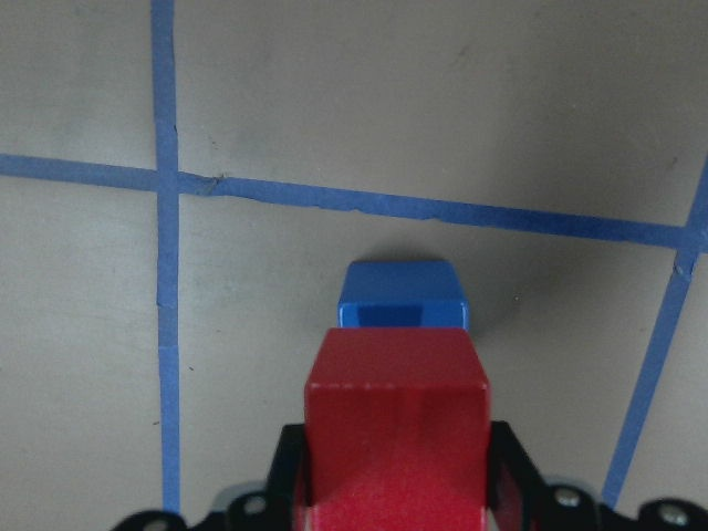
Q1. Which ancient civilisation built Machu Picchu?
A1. The Inca

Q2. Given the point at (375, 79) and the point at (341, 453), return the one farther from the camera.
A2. point at (375, 79)

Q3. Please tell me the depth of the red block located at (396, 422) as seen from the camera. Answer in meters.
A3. 0.142

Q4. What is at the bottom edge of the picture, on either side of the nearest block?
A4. Black gripper fingers

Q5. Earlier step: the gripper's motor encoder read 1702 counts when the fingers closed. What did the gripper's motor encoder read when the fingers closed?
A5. 1702 counts

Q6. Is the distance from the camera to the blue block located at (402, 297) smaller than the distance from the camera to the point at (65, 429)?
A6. Yes.

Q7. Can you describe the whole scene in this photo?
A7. A black gripper holds a red block above a pale, flat surface. A blue block sits just behind it, partly hidden from view. Strips of blue tape cross the surface and divide it into sections.

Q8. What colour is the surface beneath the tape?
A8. Greyish beige

